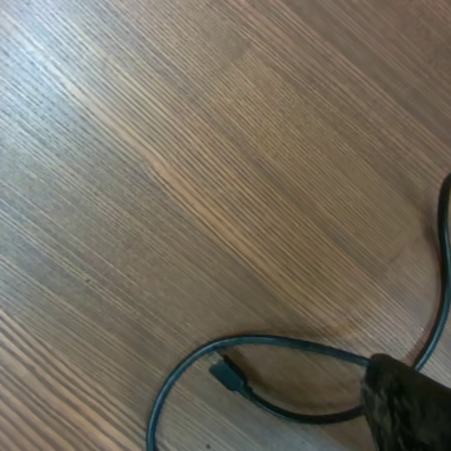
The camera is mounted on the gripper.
[request] How far must I push the gripper forward so the fingertips line up with the small plug seen at 226,370? No need to be exact.
[reply] Approx. 12 cm.
[request] Where's the small plug seen at 226,370 relative to the claw, left or right?
[reply] The small plug seen at 226,370? right.
